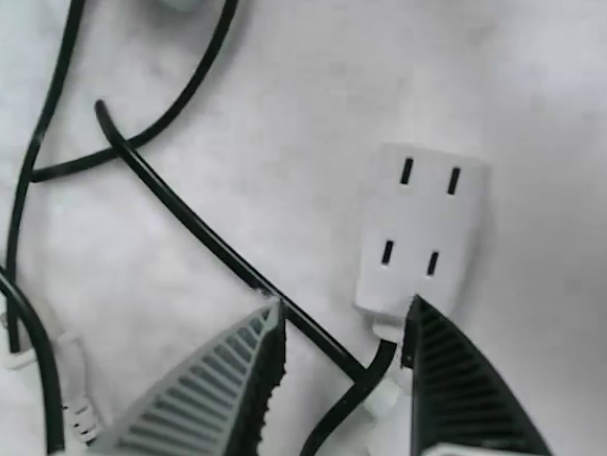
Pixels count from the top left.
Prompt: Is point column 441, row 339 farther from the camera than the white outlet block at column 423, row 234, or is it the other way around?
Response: The white outlet block at column 423, row 234 lies farther out.

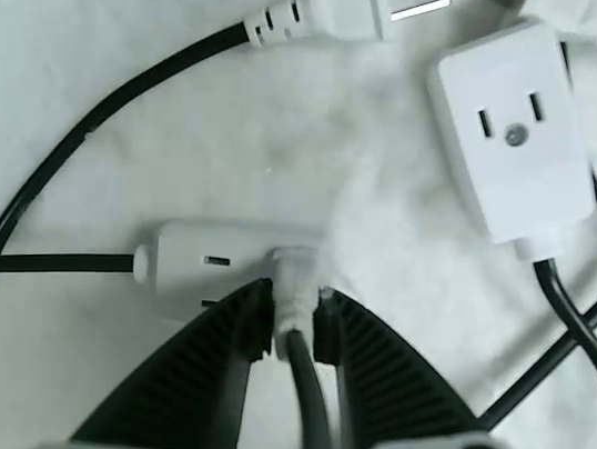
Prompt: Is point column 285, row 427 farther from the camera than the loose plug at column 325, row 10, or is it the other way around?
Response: Point column 285, row 427 lies farther out.

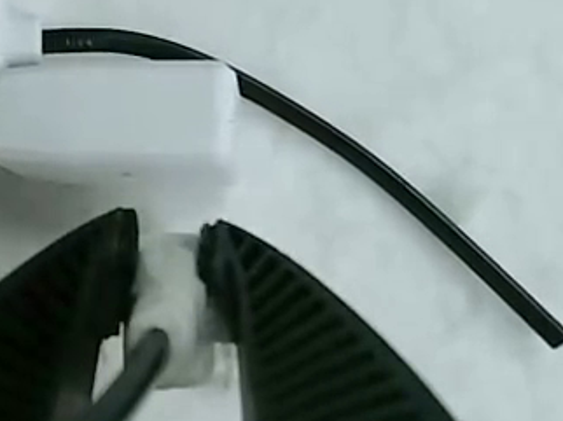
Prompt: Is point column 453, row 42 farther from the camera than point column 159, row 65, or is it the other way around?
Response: Point column 453, row 42 lies farther out.

